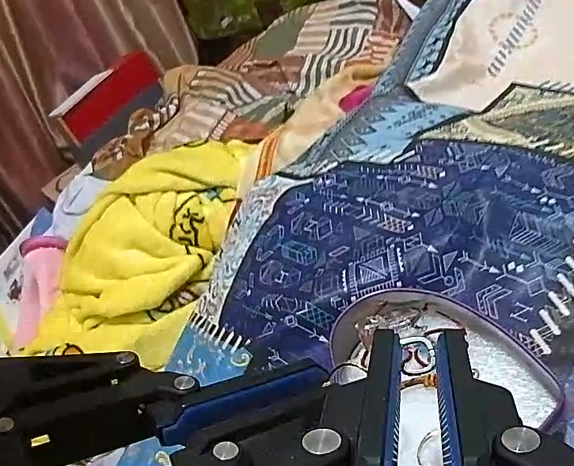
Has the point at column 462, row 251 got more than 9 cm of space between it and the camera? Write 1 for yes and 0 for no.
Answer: 1
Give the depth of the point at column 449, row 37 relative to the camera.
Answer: roughly 45.9 cm
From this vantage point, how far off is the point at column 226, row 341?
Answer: roughly 30.5 cm
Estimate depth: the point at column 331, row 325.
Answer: roughly 24.1 cm
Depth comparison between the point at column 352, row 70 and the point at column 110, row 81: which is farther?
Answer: the point at column 110, row 81
